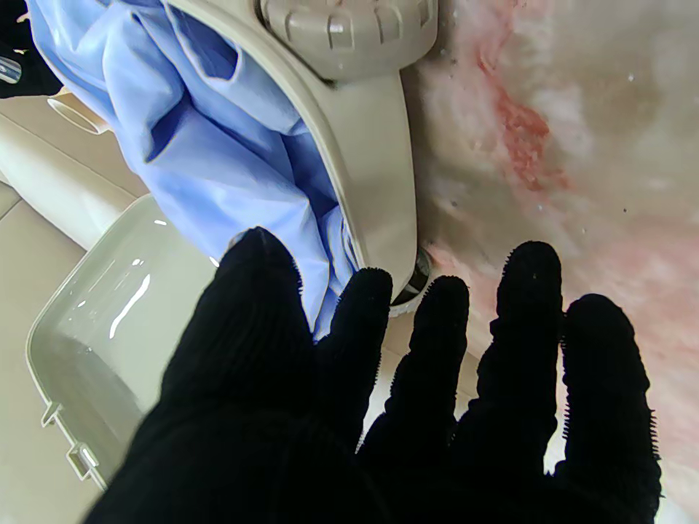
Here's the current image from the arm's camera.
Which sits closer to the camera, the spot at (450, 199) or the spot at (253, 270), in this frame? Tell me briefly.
That's the spot at (253, 270).

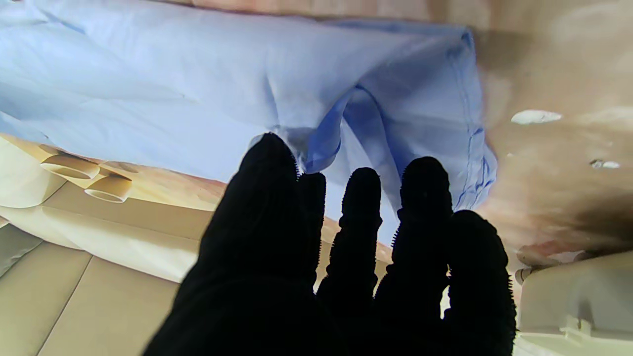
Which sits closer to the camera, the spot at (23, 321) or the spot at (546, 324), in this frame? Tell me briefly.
That's the spot at (546, 324).

